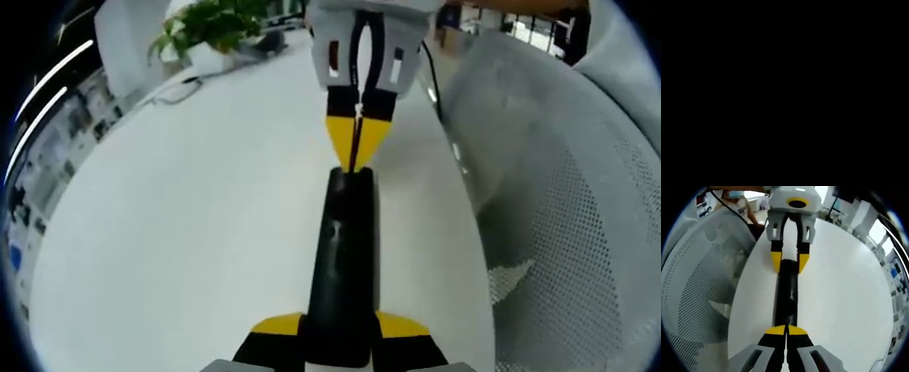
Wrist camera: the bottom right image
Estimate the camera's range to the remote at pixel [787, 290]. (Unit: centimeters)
Around 14.8 cm.
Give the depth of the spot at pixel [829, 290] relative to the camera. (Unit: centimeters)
Looks like 17.6 cm.
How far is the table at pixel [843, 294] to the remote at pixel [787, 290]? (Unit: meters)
Just about 0.152 m.
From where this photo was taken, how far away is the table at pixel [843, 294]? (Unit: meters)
I'd say 0.176 m.
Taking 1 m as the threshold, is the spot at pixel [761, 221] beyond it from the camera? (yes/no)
Yes
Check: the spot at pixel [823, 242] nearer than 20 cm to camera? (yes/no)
No
